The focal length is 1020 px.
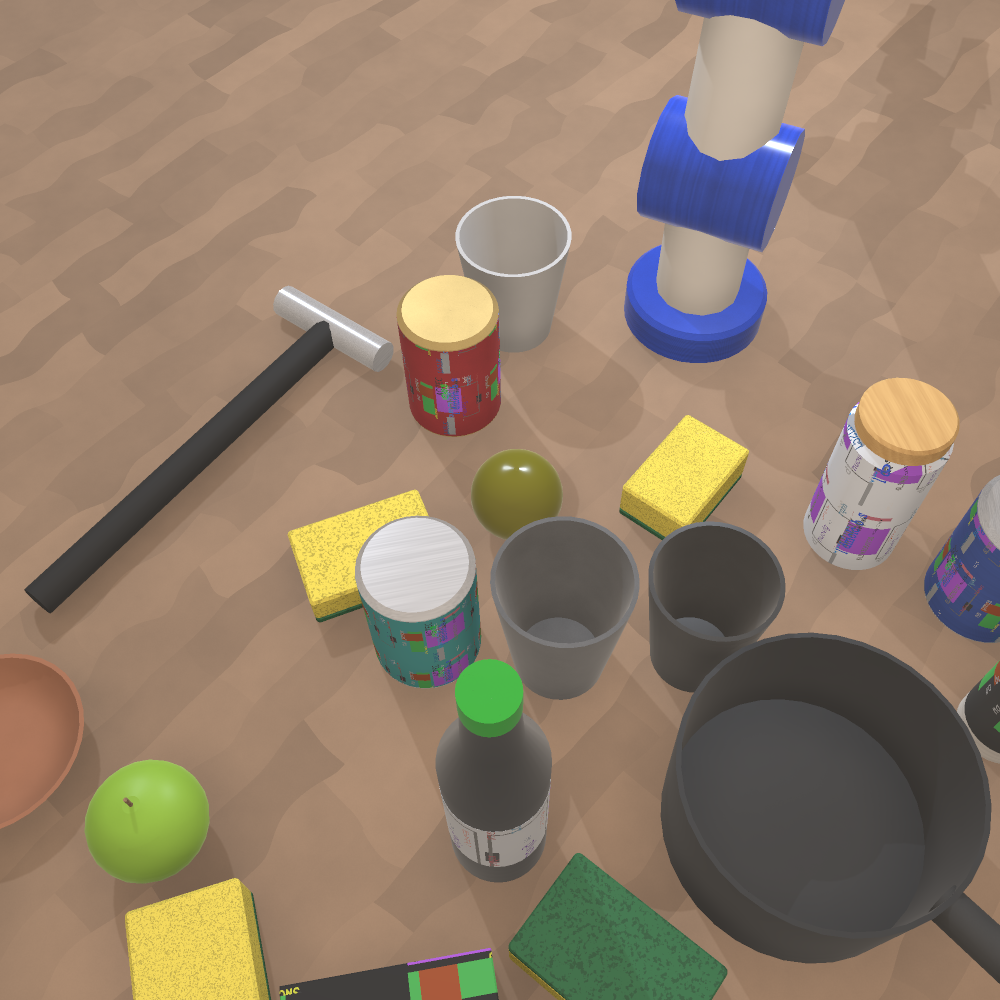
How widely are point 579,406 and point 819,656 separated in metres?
0.293

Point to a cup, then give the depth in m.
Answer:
[709, 598], 0.694 m

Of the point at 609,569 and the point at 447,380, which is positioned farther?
the point at 447,380

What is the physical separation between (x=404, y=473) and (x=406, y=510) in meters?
0.061

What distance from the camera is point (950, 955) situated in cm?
59.9

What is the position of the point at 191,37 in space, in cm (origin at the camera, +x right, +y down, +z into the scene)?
(-33.4, -50.0, 110.6)

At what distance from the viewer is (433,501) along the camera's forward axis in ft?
2.548

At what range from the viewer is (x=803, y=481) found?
0.781 meters

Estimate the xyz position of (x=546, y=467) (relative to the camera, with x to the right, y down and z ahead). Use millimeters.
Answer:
(33, -23, 721)

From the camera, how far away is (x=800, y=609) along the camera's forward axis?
2.370ft

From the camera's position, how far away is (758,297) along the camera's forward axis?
838mm

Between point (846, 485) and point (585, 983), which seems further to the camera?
point (846, 485)

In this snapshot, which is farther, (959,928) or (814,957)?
(814,957)

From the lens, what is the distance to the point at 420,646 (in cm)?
63.4

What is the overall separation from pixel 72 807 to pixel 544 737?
1.087 ft

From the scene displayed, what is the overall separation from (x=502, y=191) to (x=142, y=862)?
659mm

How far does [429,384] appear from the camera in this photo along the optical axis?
755 millimetres

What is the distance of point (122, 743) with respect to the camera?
677 millimetres

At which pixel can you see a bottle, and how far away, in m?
(494,775), 0.488 m
